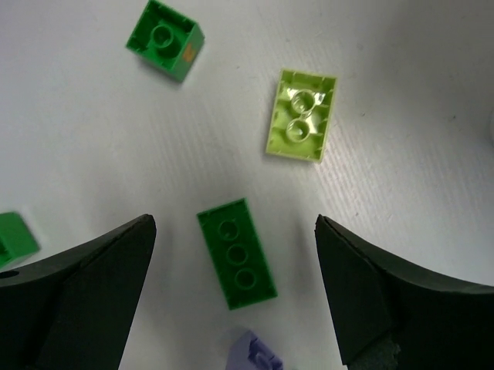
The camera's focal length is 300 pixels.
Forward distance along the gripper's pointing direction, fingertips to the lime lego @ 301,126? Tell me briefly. Around 0.054 m forward.
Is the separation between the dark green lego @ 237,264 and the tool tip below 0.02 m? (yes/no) No.
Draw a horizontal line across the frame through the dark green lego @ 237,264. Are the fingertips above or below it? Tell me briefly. In the frame, the fingertips are above the dark green lego @ 237,264.
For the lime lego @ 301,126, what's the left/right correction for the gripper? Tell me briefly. 0.036 m to the right, more or less.
